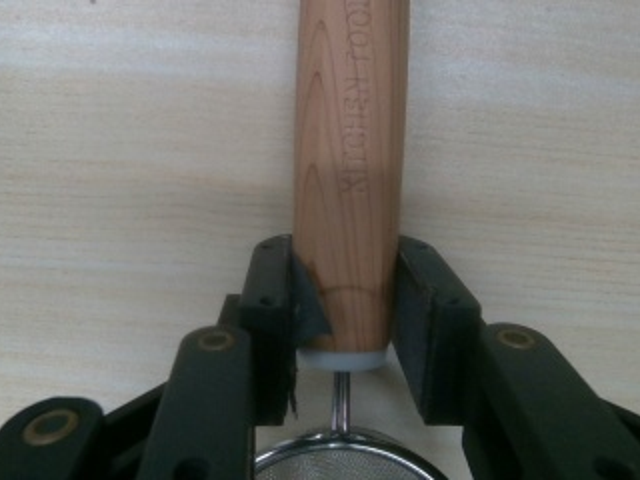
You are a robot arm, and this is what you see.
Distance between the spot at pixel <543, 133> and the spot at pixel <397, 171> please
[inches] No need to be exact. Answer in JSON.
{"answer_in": 2}
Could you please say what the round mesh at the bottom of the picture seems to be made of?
Metal wire
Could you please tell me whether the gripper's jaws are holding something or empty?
Holding something
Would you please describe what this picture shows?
A dark robotic gripper has its jaws around the wooden handle of a metal mesh strainer, above a pale wood-grain surface.
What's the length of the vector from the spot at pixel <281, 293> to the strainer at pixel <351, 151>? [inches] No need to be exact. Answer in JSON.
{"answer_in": 1}
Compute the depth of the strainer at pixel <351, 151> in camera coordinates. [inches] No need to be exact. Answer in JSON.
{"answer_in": 3}
